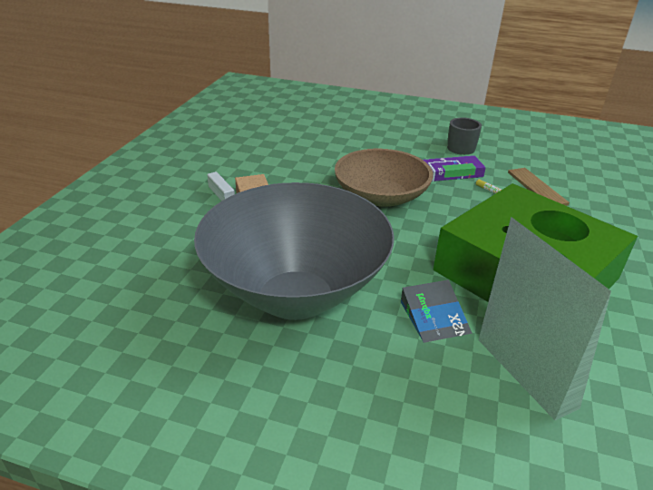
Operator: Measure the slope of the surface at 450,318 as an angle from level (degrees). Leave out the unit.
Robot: 19
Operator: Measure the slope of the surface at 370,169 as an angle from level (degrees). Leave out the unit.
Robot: 42
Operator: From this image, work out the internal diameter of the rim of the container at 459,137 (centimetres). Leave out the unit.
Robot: 3.6
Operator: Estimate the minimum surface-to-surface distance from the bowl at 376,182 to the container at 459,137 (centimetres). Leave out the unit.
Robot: 10.1
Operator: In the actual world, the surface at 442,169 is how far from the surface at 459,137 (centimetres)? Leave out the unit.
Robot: 8.1
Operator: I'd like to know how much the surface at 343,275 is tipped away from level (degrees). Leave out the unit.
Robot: 49
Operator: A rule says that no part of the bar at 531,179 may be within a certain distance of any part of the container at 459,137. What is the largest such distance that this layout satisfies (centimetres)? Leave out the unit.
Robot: 6.2
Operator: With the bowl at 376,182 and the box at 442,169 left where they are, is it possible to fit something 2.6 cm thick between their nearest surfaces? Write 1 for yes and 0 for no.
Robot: 0
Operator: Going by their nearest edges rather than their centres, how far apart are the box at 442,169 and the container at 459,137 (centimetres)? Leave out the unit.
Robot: 3.0
